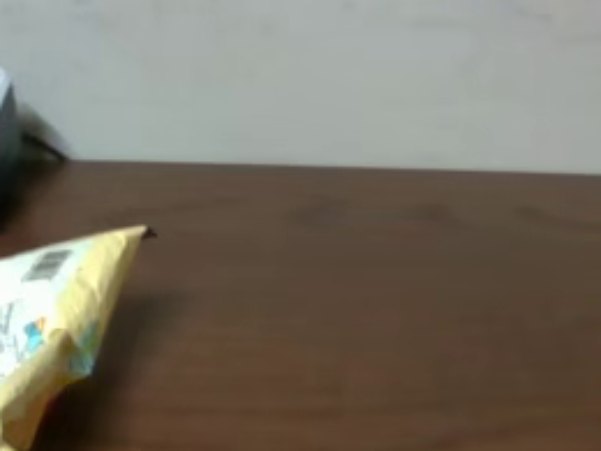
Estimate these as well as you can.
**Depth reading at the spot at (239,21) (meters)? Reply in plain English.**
0.565 meters from the camera.

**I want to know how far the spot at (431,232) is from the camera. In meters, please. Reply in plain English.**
Approximately 0.521 meters.

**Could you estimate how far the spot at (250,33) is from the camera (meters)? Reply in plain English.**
I'd say 0.569 meters.

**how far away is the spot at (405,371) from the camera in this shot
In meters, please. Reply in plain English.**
The camera is 0.384 meters from the spot at (405,371).

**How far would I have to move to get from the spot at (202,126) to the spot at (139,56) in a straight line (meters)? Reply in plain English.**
Looks like 0.071 meters.

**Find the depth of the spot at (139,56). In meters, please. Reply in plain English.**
Roughly 0.578 meters.

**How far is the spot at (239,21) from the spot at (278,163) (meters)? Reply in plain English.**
The distance is about 0.114 meters.

